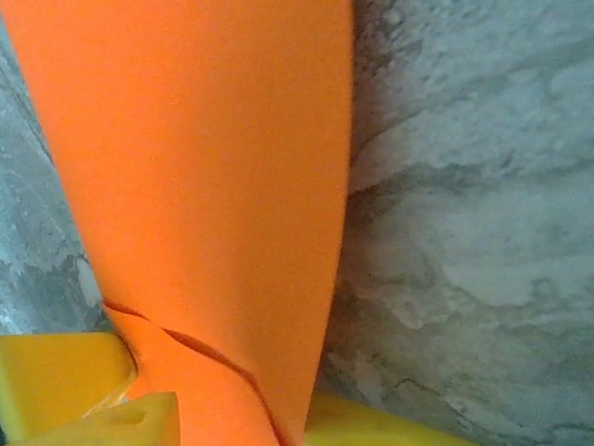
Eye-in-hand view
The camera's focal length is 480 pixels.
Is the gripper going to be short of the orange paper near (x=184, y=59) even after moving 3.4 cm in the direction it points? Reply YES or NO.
NO
